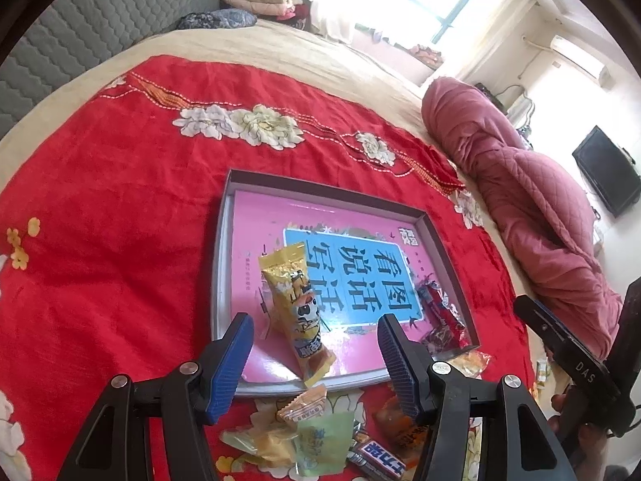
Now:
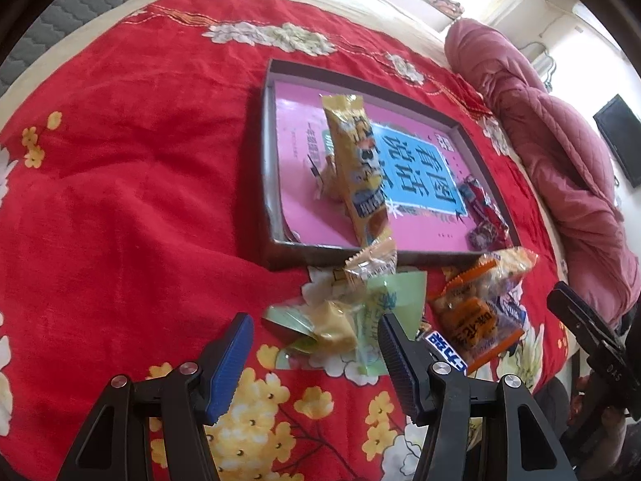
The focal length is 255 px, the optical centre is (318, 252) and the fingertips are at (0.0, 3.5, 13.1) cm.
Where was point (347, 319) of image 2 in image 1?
[283, 446]
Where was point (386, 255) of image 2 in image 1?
[315, 401]
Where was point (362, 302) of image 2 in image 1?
[296, 433]
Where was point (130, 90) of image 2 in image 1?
[98, 203]
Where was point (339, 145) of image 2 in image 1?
[277, 303]
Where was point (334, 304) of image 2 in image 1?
[273, 435]
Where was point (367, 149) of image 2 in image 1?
[304, 305]
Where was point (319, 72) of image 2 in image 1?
[279, 180]
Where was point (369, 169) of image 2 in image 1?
[306, 323]
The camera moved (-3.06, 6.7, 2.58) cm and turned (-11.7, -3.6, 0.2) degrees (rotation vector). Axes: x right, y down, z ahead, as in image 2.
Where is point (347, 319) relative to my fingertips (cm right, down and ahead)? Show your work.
Match in image 1: (283, 446)
Lens distortion: too large to triangulate
Depth by eye ≈ 13.6 cm
Right of the camera = (x − centre x) × depth / focal length = (347 − 318) × 13.6 / 255 = 1.5 cm
Down from the camera = (y − centre y) × depth / focal length = (319 − 252) × 13.6 / 255 = 3.6 cm
Offset = (right, down, depth) − fingertips = (1.5, 3.6, 13.6) − (0.0, 3.5, 13.1) = (1.5, 0.1, 0.5) cm
Would closing now pinch that exact spot? yes
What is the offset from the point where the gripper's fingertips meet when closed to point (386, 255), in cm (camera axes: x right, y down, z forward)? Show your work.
Match in image 1: (315, 401)
Lens distortion: too large to triangulate
Depth by eye ≈ 14.5 cm
Right of the camera = (x − centre x) × depth / focal length = (386 − 318) × 14.5 / 255 = 3.9 cm
Down from the camera = (y − centre y) × depth / focal length = (255 − 252) × 14.5 / 255 = 0.2 cm
Offset = (right, down, depth) − fingertips = (3.9, 0.2, 14.5) − (0.0, 3.5, 13.1) = (3.9, -3.3, 1.4) cm
Would closing now pinch that exact spot? no
